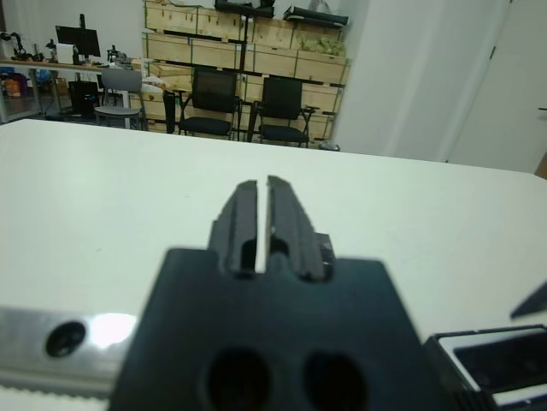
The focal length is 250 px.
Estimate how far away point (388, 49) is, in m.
2.450
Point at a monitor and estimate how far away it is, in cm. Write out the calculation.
Pixel: (84, 38)
Edges: (58, 39), (97, 42)
Size in pixels = sqrt((97 - 58)**2 + (42 - 39)**2) = 39 px
Real size ~ 46.1 cm
Distance = focal length * real size / size in pixels = 250 * 46.1 / 39 = 295.5 cm
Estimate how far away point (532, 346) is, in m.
0.166
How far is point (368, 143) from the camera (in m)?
2.857
